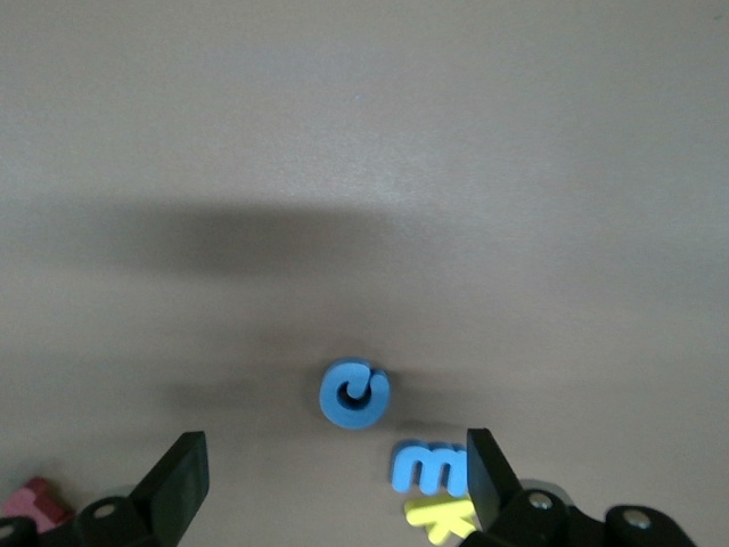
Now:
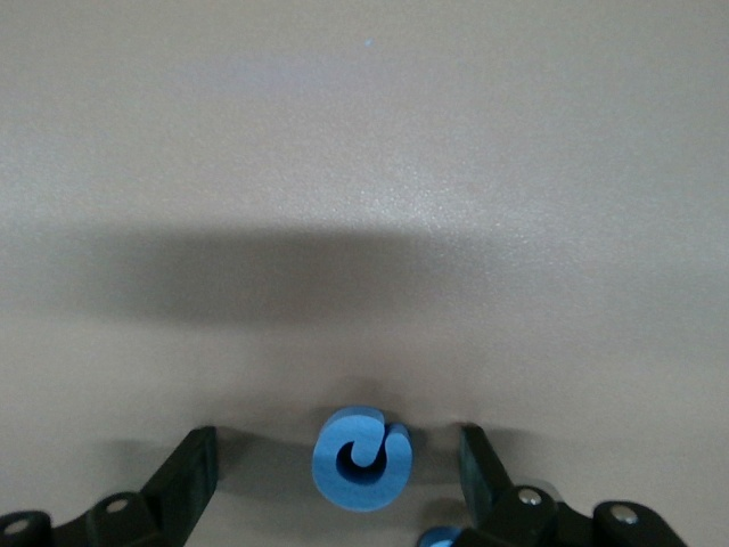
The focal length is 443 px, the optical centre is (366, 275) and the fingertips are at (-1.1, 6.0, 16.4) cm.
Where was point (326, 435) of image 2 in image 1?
[329, 377]
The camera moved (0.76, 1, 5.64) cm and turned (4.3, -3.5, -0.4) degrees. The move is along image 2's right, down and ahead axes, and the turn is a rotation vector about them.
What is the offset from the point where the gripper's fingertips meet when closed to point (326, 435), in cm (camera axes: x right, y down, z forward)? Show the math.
In image 1: (329, 377)
Lens distortion: small
Corrected for the turn = (329, 377) rotated by (-4.3, 3.5, 0.4) degrees = (355, 412)
Parallax in x = 355 - 326 = 29 px
Pixels from centre = 355 - 366 = -11 px
Depth = (focal length * move right - pixels from centre * move ahead) / parallax = (443 * 0.76 - (-11) * 5.64) / 29 = (336.68 - (-62.04)) / 29 = 398.72 / 29 = 13.7 cm
Right of the camera = (x - centre x) * depth / focal length = (326 - 366) * 13.7 / 443 = -1.2 cm
Down from the camera = (y - centre y) * depth / focal length = (435 - 275) * 13.7 / 443 = 4.9 cm
From the fingertips = (right, down, depth) - fingertips = (-1.2, 4.9, 13.7) - (-1.1, 6.0, 16.4) = (-0.1, -1.1, -2.7) cm
Between the fingers? maybe
